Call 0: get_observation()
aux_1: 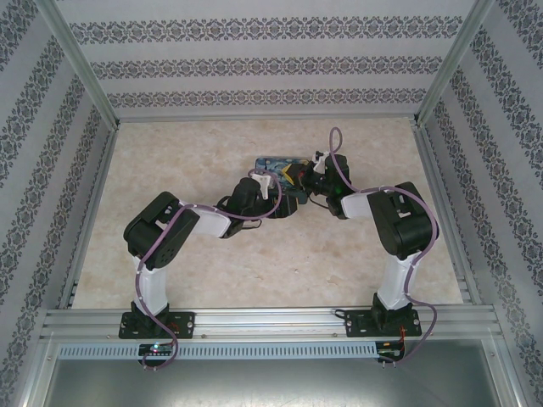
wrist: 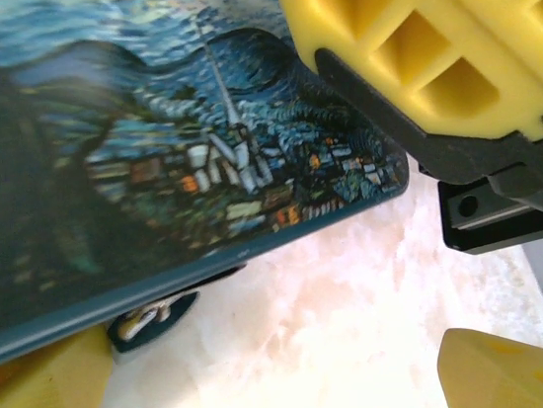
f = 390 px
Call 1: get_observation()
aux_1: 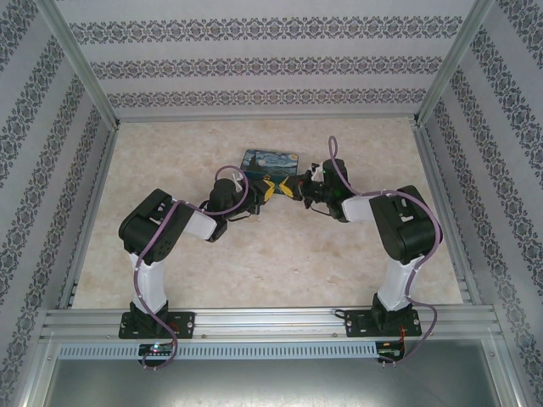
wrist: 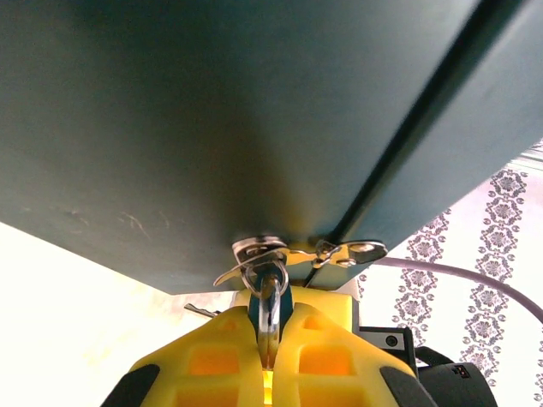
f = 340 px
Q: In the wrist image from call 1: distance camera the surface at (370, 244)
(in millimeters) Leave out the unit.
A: 84
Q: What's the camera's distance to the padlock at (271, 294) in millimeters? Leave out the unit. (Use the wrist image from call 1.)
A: 74
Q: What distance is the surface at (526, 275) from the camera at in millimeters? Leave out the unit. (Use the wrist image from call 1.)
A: 665
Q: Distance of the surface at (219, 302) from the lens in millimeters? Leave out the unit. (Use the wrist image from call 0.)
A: 150
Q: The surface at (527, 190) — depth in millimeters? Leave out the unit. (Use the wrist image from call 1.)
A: 701
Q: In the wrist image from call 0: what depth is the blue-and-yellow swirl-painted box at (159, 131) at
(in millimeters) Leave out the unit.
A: 65
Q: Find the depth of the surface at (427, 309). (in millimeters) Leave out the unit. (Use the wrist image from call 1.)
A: 660
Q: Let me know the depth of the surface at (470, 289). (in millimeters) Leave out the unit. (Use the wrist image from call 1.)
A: 665
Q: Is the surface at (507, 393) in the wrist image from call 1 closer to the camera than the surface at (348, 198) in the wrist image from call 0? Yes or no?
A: no
